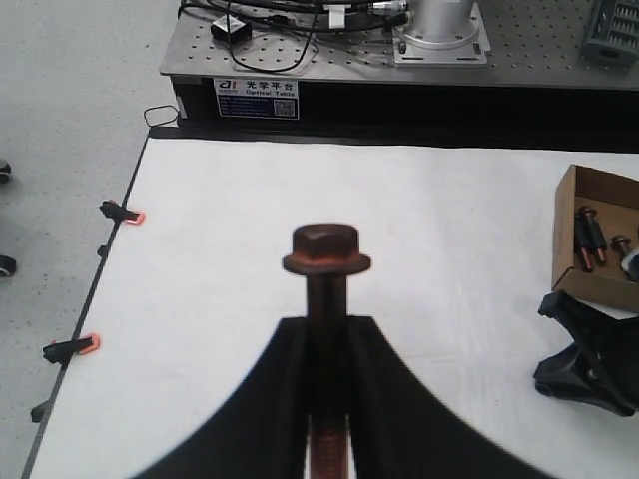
the spot at pixel (387,33) observed depth	71.7 centimeters.
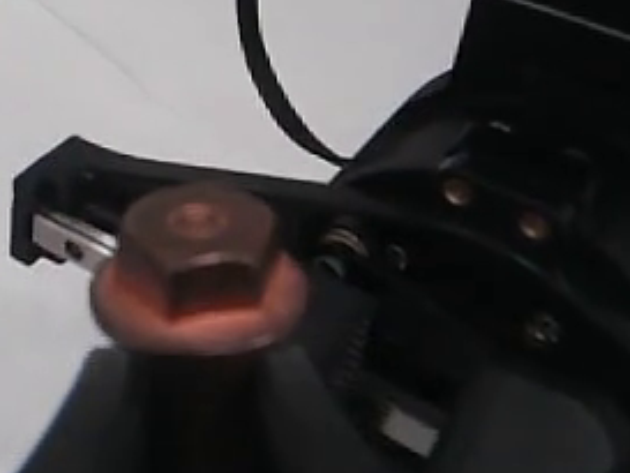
the spot at pixel (128,104) observed depth	75.6 centimeters.
